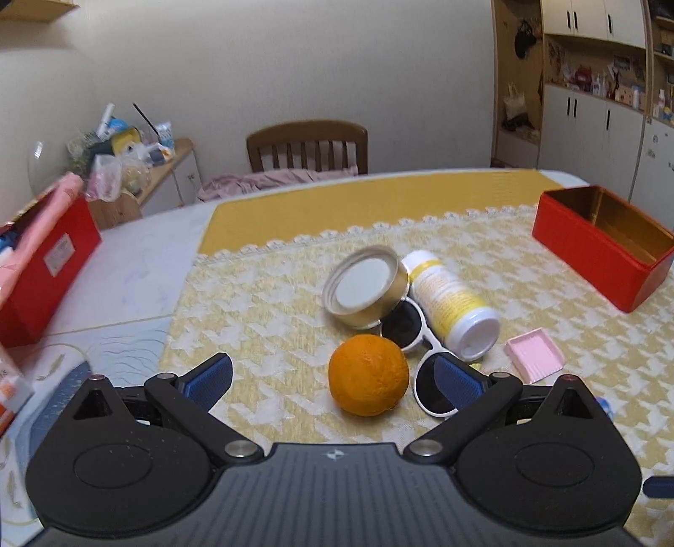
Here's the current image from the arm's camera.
What's the distance between point (x=583, y=322) and point (x=367, y=280) in cm? Roughly is fine.
roughly 22 centimeters
Let me know the depth of point (x=323, y=407). Answer in cm. Roughly is fine.
roughly 21 centimeters
farther from camera: point (x=172, y=403) or point (x=255, y=328)?
point (x=255, y=328)
Could you estimate how far point (x=367, y=280) is from the camera in cm? Roughly is fine.
roughly 26 centimeters
Quick one: depth of point (x=583, y=322) in cm? Roughly is fine.
roughly 24 centimeters
Let me check the distance from point (x=541, y=87) to point (x=172, y=403). Answer in cm. Roughly is fine.
roughly 300 centimeters
